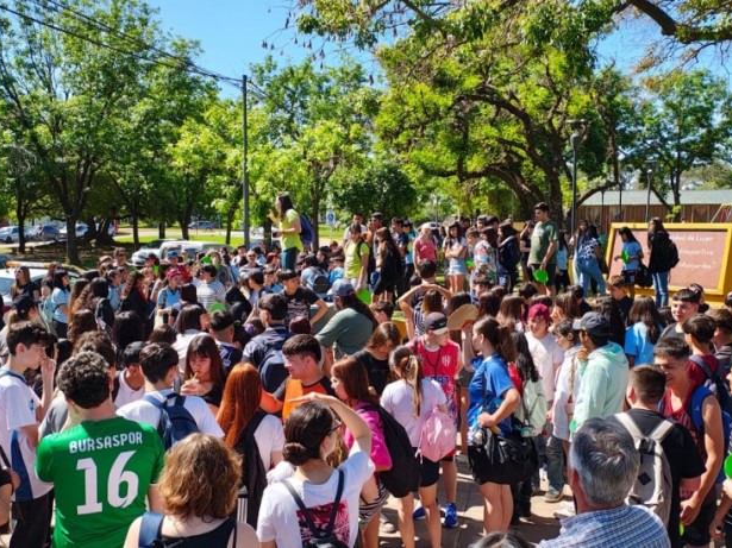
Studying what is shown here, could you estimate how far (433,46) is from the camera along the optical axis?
1344cm

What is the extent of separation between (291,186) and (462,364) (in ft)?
70.8

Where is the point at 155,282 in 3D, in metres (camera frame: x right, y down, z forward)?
(-3.32, 0.13, 11.58)

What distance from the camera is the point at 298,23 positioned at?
12.3 meters

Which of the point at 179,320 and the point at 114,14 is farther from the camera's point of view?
the point at 114,14

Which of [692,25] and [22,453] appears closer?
[22,453]

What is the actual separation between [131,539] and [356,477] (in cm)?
107

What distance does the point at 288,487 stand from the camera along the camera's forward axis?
329cm

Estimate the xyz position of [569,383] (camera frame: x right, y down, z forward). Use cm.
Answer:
(161, 86, 580)

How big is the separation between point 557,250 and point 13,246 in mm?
43207

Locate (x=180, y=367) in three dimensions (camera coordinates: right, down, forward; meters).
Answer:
(-1.52, 0.77, 6.00)

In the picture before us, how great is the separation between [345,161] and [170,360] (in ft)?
84.7

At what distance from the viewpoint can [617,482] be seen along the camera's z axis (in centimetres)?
258

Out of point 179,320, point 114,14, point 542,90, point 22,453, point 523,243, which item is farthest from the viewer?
point 114,14

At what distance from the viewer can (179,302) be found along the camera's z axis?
9795 millimetres

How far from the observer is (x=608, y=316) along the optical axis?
6556 millimetres

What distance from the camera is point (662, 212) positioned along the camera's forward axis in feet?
210

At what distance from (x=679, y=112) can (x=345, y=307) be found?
46274mm

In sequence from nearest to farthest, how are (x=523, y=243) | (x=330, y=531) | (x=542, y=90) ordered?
(x=330, y=531)
(x=523, y=243)
(x=542, y=90)

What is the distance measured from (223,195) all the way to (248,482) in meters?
34.1

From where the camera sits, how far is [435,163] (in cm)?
2641

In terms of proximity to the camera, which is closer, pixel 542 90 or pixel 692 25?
pixel 692 25

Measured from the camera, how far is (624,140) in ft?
141
